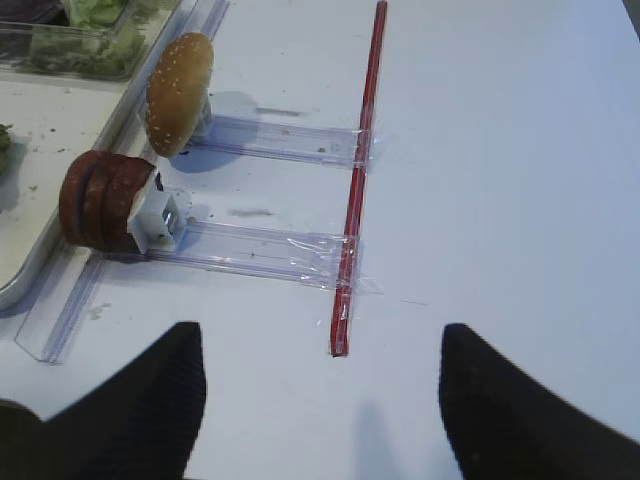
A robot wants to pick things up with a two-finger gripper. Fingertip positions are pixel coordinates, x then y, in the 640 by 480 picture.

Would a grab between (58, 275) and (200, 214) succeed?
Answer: No

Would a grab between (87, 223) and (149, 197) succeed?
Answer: No

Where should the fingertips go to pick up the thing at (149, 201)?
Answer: [[46, 240], [185, 185]]

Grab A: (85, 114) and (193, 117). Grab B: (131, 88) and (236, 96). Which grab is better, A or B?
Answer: B

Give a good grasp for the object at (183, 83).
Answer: [[137, 88], [229, 102]]

